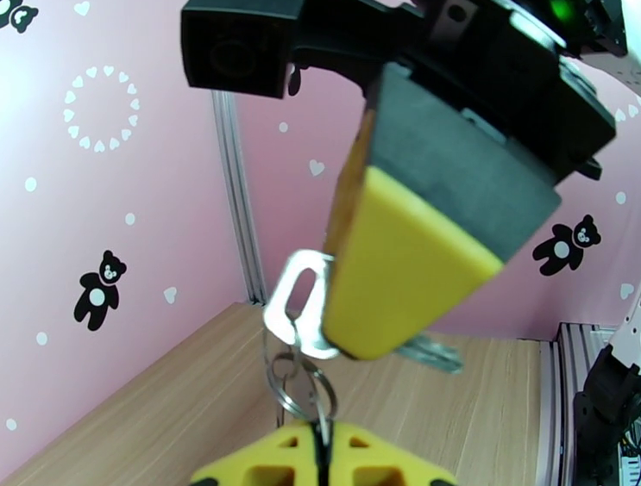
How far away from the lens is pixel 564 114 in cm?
7.3

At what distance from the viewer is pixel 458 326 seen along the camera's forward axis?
0.703 meters

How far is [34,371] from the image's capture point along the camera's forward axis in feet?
1.392

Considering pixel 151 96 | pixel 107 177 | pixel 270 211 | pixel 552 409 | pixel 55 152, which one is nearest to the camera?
pixel 552 409

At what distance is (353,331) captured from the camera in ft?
0.245

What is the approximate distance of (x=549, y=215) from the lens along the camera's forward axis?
7.6 cm

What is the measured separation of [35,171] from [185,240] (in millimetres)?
382

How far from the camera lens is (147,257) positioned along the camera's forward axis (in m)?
0.669

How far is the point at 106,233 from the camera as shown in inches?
23.01

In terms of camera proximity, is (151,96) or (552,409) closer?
(552,409)

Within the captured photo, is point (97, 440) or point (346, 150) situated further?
point (346, 150)

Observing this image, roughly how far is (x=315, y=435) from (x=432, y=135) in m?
0.075

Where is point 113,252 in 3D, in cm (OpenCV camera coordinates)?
(-39.0, 1.5, 60.0)

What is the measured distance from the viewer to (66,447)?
1.340ft

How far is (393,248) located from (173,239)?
2.428ft

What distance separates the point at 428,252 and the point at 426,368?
54.4cm

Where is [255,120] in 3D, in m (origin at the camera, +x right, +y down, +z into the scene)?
(-0.151, -0.288, 0.806)
